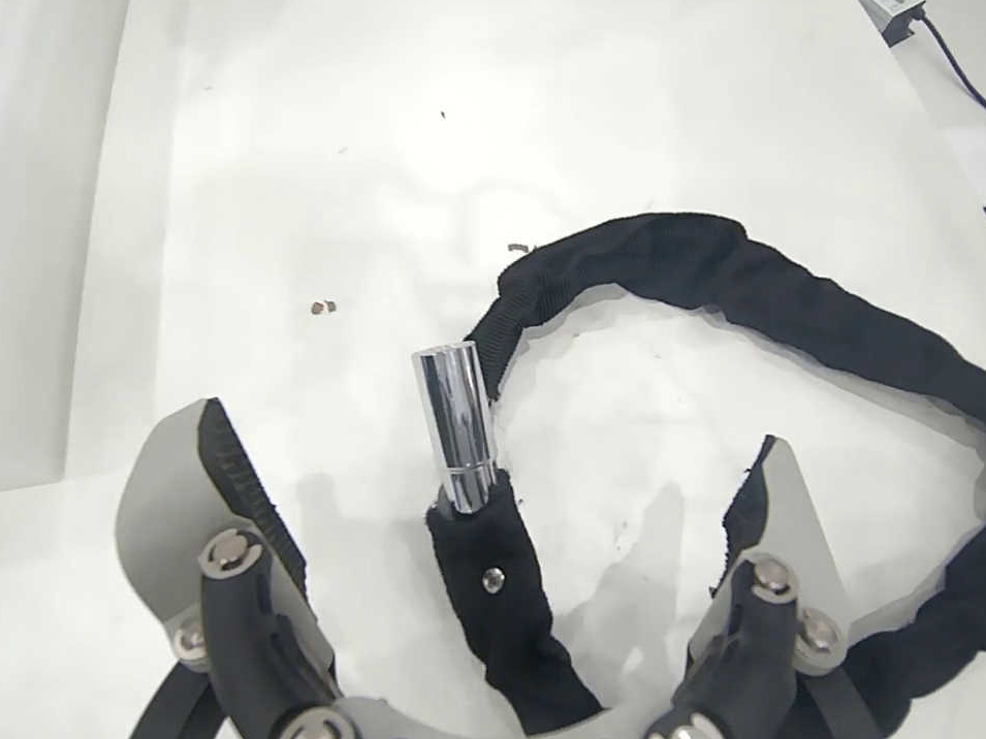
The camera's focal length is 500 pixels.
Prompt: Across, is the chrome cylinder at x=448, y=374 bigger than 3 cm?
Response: no

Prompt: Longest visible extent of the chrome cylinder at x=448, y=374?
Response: around 0.047 m

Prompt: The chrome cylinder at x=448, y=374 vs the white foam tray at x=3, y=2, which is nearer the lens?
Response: the chrome cylinder

